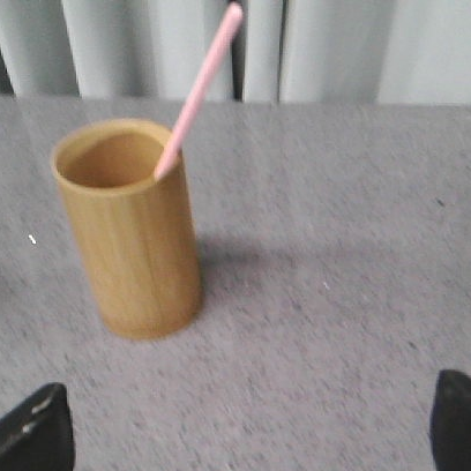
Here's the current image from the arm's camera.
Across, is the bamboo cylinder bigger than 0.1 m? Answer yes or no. no
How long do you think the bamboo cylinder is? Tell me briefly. Maybe 0.148 m.
